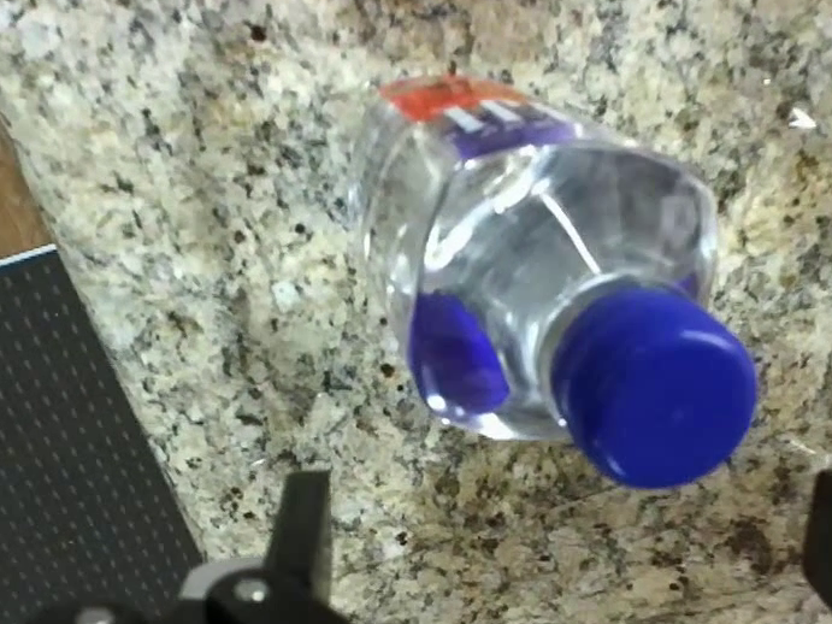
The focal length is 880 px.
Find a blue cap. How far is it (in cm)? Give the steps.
Pixel: (653, 377)
Edge pixels: (573, 321), (729, 455)
Size in the image = sqrt((729 - 573)**2 + (455 - 321)**2) = 206 px
Actual size ~ 3.3 cm
Depth = focal length * actual size / size in the image = 880 * 3.3 / 206 = 14.1 cm
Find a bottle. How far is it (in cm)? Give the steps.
Pixel: (535, 227)
Edge pixels: (499, 438), (605, 130)
Size in the image = sqrt((605 - 499)**2 + (438 - 130)**2) = 326 px
Actual size ~ 6.2 cm
Depth = focal length * actual size / size in the image = 880 * 6.2 / 326 = 16.7 cm
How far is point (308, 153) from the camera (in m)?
0.286
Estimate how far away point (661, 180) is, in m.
0.160
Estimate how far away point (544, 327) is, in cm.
15.3
